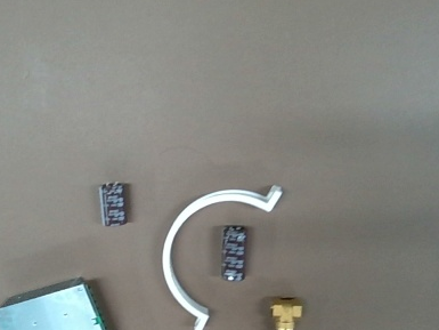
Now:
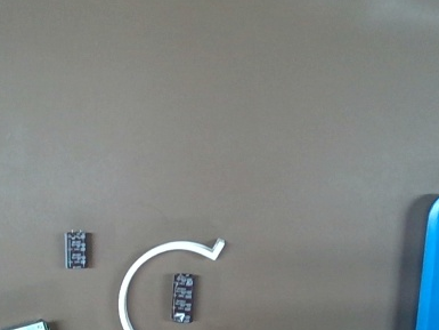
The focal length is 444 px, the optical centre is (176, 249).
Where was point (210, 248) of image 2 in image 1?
[264, 197]
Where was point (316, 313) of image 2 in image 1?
[383, 265]
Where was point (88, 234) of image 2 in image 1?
[125, 186]
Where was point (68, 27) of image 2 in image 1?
out of view
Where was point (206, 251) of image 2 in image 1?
[260, 202]
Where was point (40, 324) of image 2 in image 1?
[80, 287]
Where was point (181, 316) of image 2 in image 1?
[232, 274]
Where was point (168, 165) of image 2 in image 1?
[213, 99]
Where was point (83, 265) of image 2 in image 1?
[122, 221]
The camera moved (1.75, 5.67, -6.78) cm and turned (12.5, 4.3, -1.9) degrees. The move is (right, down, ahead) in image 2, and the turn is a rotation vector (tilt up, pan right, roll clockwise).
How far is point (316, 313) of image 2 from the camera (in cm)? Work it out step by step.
In image 1: (383, 265)
Lens distortion: small
Without the rotation = (383, 265) rotated by (-12.5, -4.3, 1.9) degrees = (348, 369)
Shift in y = 369 - 313 = 56 px
Pixels from centre = 369 - 249 = 120 px
Depth = (focal length * move down - pixels from centre * move ahead) / shift = (444 * 5.67 - 120 * (-6.78)) / 56 = (2517.48 - (-813.6)) / 56 = 3331.08 / 56 = 59.5 cm
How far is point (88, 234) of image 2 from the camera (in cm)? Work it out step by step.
In image 1: (125, 186)
Lens distortion: small
Without the rotation = (125, 186) rotated by (-12.5, -4.3, 1.9) degrees = (92, 281)
Shift in y = 281 - 234 = 47 px
Pixels from centre = 281 - 249 = 32 px
Depth = (focal length * move down - pixels from centre * move ahead) / shift = (444 * 5.67 - 32 * (-6.78)) / 47 = (2517.48 - (-216.96)) / 47 = 2734.44 / 47 = 58.2 cm
